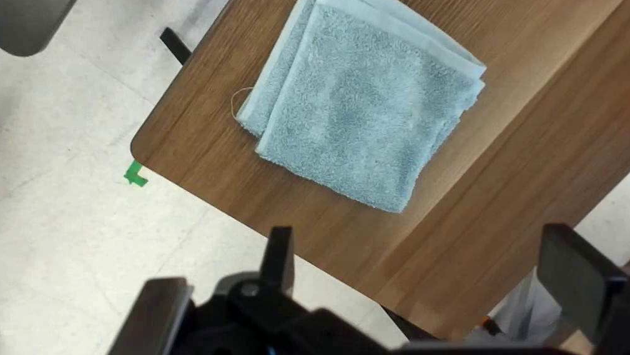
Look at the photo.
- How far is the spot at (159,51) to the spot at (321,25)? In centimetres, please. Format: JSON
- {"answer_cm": 75.8}
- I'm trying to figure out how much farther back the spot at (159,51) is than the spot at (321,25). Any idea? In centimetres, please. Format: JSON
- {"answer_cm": 65.6}
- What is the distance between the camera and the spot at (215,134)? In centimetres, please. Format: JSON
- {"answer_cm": 42.5}
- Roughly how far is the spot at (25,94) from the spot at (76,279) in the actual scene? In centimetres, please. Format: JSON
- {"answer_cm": 49.0}
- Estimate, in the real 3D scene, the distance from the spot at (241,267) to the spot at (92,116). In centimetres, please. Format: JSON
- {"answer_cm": 53.3}
